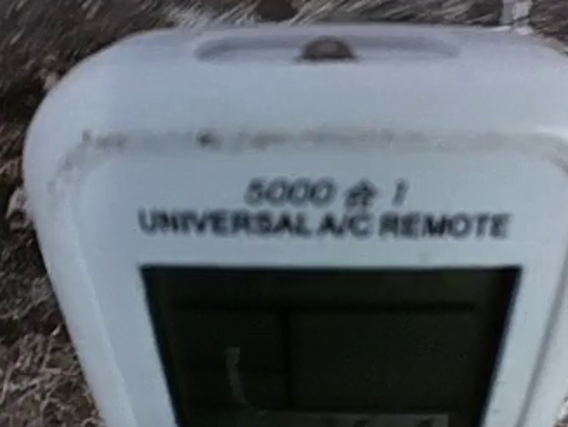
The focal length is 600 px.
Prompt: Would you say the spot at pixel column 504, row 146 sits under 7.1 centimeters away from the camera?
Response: Yes.

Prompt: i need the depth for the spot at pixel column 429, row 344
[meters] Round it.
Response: It's about 0.05 meters away.

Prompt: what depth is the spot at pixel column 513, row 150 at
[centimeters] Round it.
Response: 4 centimeters.

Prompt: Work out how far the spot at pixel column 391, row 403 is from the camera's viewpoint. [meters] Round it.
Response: About 0.05 meters from the camera.

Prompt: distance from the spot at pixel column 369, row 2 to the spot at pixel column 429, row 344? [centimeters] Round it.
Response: Roughly 20 centimeters.

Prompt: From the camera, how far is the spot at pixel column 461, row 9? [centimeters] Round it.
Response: Estimated at 24 centimeters.

